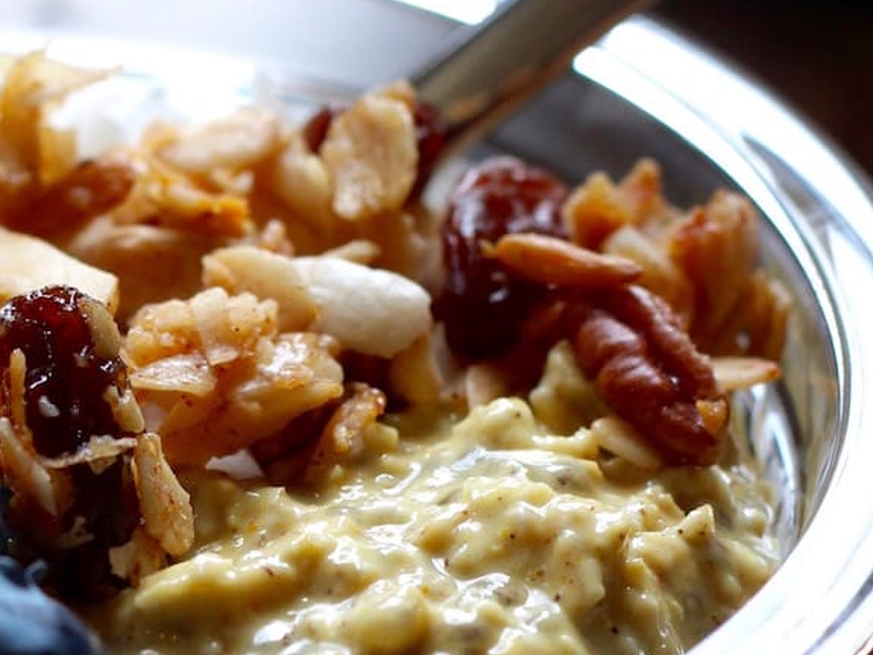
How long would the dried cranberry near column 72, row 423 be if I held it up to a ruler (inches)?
0.7
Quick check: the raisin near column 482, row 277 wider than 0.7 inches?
no
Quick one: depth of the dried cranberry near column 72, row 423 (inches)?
7.7
